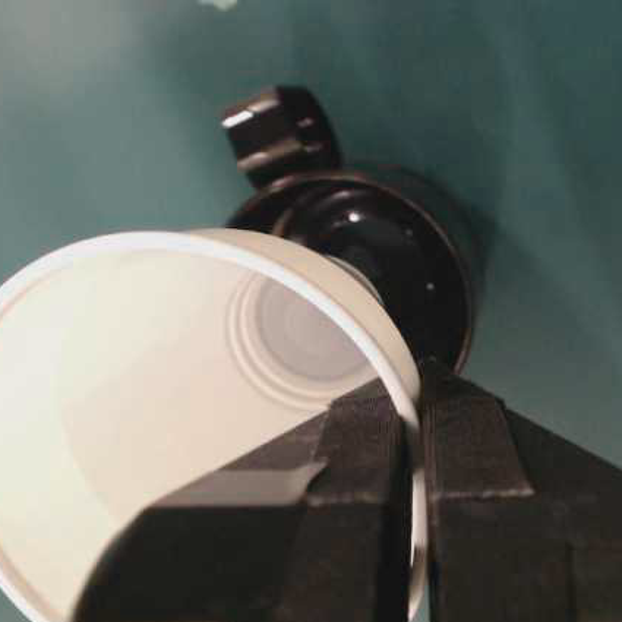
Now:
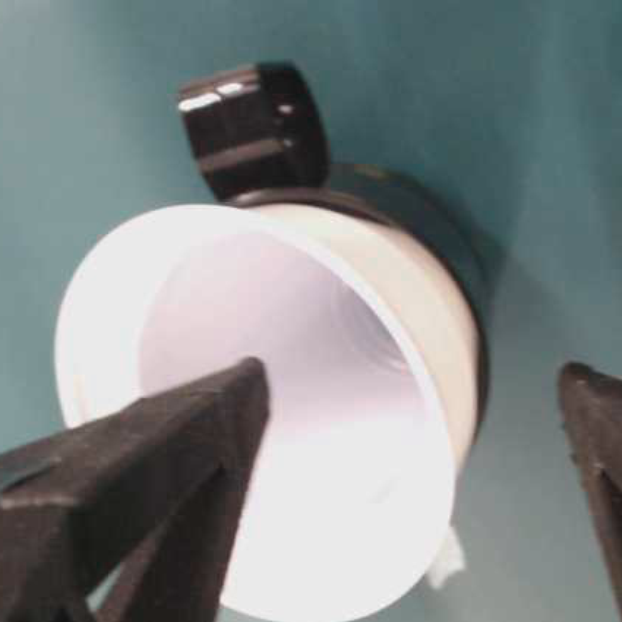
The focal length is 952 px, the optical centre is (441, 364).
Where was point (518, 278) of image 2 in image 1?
[510, 250]
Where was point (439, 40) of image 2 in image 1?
[430, 63]
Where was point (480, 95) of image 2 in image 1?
[466, 104]
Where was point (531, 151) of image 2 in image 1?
[511, 145]
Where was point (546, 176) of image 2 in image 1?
[524, 164]
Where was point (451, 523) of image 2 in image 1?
hidden
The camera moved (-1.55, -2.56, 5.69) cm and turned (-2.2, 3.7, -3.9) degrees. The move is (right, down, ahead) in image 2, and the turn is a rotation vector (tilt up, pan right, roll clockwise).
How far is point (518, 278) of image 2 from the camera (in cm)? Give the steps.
Match in image 1: (510, 250)
Lens distortion: small
With the camera's turn undone = (510, 250) rotated by (2.2, -3.7, 3.9) degrees = (457, 216)
Parallax in y = 216 − 278 = -62 px
Pixels from centre = 216 − 364 = -148 px
Depth = (focal length × move down − pixels from centre × move ahead) ÷ parallax = (952 × (-2.56) − (-148) × 5.69) ÷ (-62) = (-2437.12 − (-842.12)) ÷ (-62) = -1595 ÷ (-62) = 25.7 cm
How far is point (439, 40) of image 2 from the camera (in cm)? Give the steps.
Match in image 1: (430, 63)
Lens distortion: small
With the camera's turn undone = (430, 63) rotated by (2.2, -3.7, 3.9) degrees = (390, 19)
Parallax in x = 390 − 439 = -49 px
Pixels from centre = 390 − 441 = -51 px
Depth = (focal length × move right − pixels from centre × move ahead) ÷ parallax = (952 × (-1.55) − (-51) × 5.69) ÷ (-49) = (-1475.6 − (-290.19)) ÷ (-49) = -1185.41 ÷ (-49) = 24.2 cm
